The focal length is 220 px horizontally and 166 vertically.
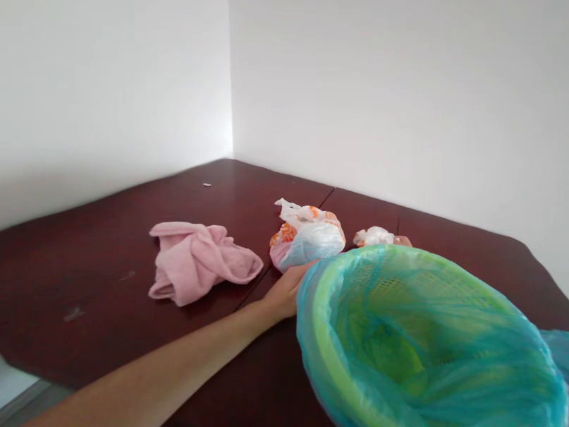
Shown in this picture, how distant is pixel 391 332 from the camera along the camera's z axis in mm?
383

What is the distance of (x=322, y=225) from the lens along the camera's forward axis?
1.619 ft

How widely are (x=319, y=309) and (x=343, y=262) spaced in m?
0.081

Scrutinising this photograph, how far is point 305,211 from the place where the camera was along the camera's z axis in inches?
23.69

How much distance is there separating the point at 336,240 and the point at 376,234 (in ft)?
0.320

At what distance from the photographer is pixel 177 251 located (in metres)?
0.465

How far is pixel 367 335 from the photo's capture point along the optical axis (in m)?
0.389

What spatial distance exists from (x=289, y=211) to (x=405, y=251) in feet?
1.092

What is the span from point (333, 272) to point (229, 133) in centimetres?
95.7

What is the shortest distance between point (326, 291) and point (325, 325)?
4.4 centimetres

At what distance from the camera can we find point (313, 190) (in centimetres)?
84.6

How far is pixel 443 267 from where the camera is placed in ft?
0.986

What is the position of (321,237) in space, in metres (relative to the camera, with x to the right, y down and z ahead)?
(0.080, 0.070, 0.475)

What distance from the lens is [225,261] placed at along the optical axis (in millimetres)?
443

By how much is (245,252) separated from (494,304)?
44.5cm

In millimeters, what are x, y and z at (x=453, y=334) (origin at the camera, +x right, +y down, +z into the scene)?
(237, 230, 279)

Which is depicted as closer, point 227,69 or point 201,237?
point 201,237

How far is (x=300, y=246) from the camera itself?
472 mm

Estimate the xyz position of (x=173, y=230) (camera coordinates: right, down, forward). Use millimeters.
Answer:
(-232, 46, 541)
